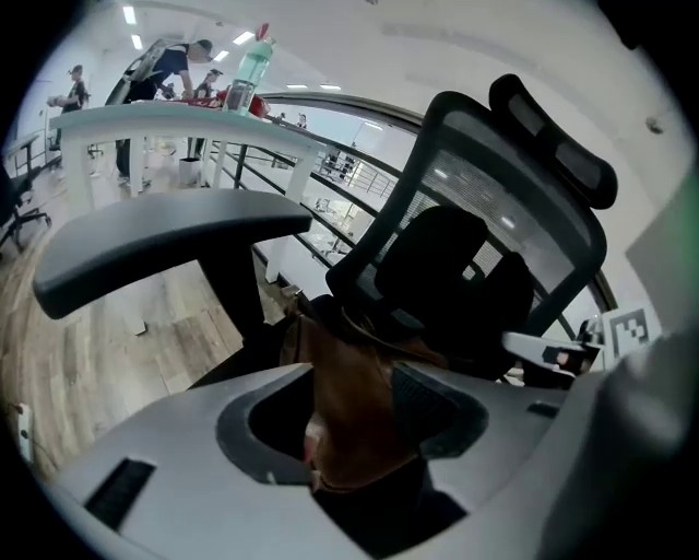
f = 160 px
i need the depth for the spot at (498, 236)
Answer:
It's 239mm away.
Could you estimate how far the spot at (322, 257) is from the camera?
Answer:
It's about 864mm away.
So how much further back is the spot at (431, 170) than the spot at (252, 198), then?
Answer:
Around 105mm deeper.
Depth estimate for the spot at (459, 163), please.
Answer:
Depth: 236mm.
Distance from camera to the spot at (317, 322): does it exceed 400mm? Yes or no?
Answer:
no
